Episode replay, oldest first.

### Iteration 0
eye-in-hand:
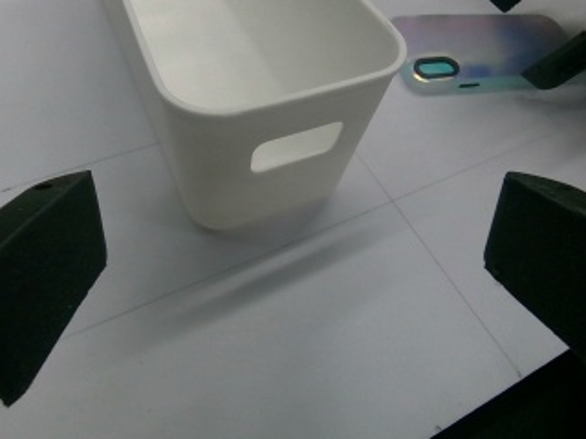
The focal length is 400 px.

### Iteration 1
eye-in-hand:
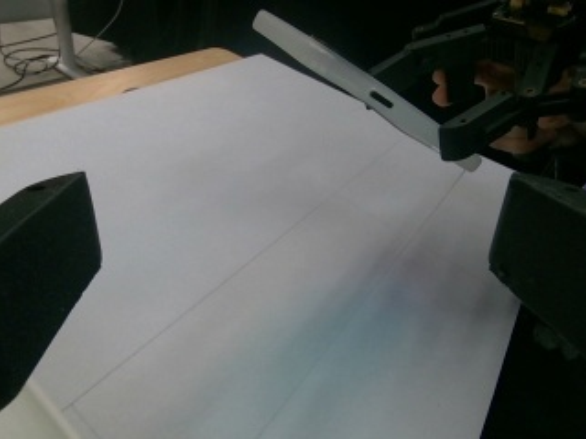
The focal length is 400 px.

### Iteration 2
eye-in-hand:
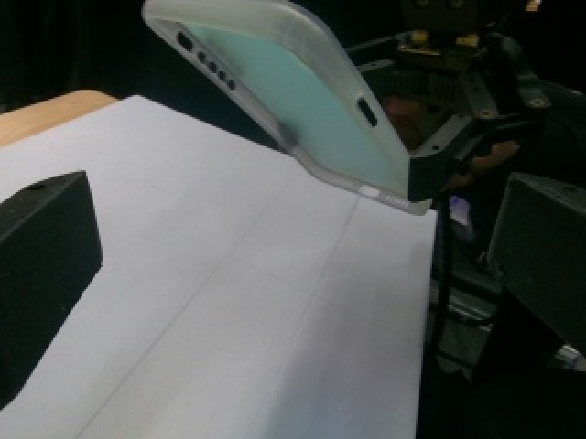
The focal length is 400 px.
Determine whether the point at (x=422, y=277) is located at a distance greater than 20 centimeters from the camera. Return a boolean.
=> True
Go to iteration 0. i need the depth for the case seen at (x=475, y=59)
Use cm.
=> About 30.3 centimeters
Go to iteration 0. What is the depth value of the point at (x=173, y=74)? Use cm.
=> About 26.3 centimeters
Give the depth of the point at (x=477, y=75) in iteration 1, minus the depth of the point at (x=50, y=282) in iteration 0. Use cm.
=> 21.2 centimeters
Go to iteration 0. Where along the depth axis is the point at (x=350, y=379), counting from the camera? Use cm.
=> About 18.1 centimeters
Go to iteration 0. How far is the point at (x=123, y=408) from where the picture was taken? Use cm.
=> About 16.2 centimeters
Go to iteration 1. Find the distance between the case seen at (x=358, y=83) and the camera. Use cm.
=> About 17.0 centimeters
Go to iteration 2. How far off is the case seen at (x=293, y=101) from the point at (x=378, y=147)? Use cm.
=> About 4.4 centimeters
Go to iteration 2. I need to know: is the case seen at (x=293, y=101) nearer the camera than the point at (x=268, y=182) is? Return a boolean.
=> True
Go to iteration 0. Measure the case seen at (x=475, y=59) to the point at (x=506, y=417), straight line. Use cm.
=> About 24.4 centimeters
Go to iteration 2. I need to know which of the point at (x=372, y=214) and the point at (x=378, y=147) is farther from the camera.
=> The point at (x=372, y=214)
